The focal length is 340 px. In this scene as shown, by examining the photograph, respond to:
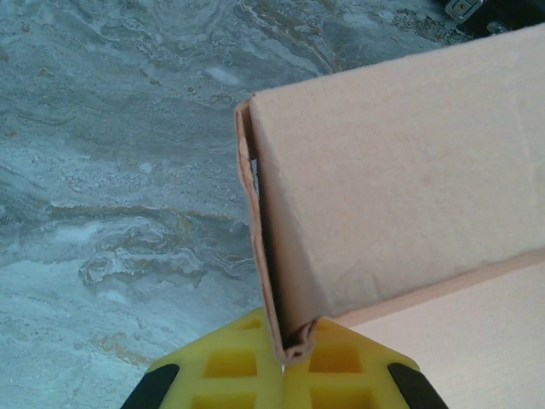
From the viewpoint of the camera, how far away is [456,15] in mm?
343

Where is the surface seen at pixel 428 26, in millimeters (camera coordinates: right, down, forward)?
(164, -192, 356)

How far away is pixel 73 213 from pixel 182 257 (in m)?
0.102

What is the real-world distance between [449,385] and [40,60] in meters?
0.396

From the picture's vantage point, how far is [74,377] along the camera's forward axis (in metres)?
0.274

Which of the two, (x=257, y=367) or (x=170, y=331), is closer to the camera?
(x=257, y=367)

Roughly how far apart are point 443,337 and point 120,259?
0.837 feet

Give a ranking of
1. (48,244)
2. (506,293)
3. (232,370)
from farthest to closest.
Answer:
(48,244)
(506,293)
(232,370)

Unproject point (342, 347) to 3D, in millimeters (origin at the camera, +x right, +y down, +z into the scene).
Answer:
(14, 30, 70)

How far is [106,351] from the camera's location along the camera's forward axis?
11.00 inches

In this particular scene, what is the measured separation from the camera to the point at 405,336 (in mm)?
141

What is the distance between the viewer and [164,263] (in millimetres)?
294

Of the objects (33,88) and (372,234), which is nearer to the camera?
(372,234)

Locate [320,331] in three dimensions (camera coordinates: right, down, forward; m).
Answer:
(0.010, 0.029, 0.075)

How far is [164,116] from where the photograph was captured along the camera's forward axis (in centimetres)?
31.0

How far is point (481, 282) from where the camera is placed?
14.4cm

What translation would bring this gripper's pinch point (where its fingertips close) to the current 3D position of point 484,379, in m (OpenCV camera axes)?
(0.095, 0.046, 0.061)

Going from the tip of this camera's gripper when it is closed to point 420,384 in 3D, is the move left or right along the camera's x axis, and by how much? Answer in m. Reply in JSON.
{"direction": "right", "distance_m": 0.023}

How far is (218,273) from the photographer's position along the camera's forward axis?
29.8 centimetres

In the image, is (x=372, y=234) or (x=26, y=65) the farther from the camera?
(x=26, y=65)

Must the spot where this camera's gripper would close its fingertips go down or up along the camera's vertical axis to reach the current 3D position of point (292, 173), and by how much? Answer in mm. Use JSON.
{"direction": "up", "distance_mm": 40}

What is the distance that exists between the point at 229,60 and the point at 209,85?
3.3cm

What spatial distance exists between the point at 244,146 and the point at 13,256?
1.034 ft

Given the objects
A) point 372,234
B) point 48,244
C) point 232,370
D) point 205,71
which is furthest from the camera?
point 205,71

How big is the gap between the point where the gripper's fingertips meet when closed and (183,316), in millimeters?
223

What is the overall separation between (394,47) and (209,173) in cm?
23.4

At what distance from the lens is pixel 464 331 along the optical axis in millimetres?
145
